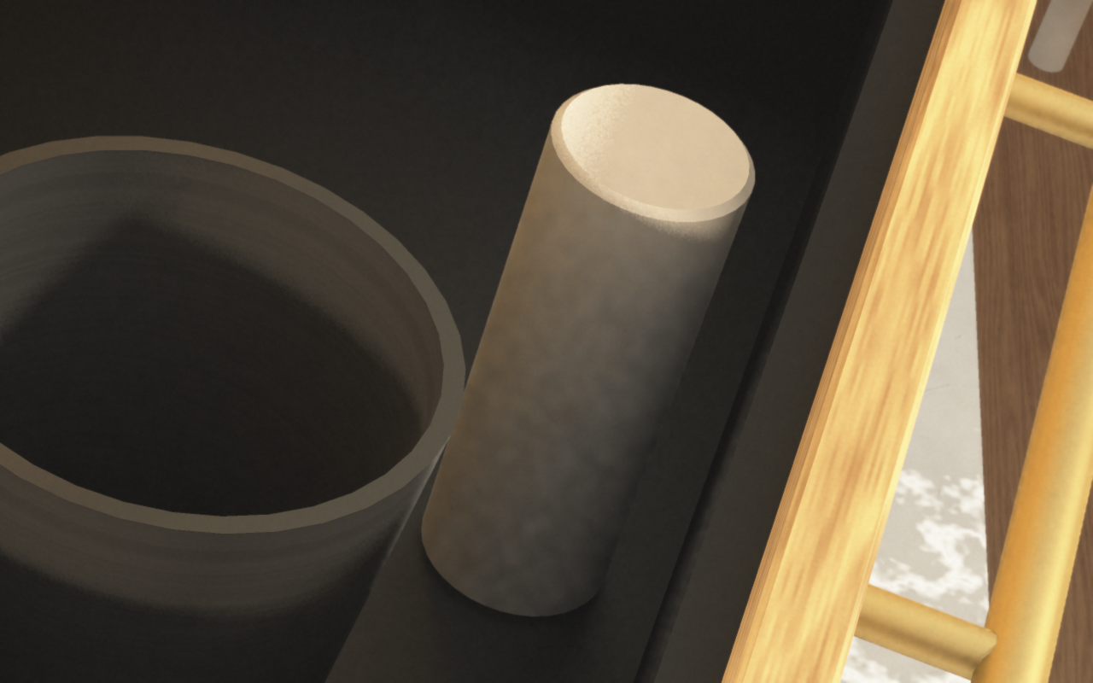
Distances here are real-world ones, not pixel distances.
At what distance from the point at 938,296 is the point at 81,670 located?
0.12 meters

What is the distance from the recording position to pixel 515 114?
2.237ft

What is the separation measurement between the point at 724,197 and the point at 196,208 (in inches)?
3.32

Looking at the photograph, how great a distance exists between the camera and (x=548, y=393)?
54.7cm

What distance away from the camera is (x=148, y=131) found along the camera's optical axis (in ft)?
2.13

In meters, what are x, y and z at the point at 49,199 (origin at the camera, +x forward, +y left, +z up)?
(0.484, 0.069, 0.020)

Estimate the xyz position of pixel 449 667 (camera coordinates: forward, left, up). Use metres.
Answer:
(0.566, 0.016, -0.053)

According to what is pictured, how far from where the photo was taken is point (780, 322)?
1.631ft

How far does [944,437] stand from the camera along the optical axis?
107.4cm

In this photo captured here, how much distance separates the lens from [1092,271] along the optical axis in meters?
0.58

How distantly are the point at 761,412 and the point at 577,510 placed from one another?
0.09 meters

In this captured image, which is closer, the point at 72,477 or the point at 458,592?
the point at 72,477

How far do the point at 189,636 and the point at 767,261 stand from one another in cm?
24.1

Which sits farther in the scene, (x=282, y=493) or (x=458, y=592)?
(x=458, y=592)

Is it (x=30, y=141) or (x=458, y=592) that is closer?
(x=458, y=592)

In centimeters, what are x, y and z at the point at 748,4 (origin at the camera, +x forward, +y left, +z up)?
(73.1, -4.2, 7.0)

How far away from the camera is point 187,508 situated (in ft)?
1.71

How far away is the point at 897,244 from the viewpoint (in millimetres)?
479

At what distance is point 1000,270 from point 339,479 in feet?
6.40

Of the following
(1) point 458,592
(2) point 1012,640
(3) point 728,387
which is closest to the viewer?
(2) point 1012,640

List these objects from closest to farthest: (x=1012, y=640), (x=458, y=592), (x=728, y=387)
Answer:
(x=1012, y=640) → (x=458, y=592) → (x=728, y=387)

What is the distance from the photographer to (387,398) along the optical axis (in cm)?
48.6

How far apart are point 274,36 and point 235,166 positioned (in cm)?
19.6
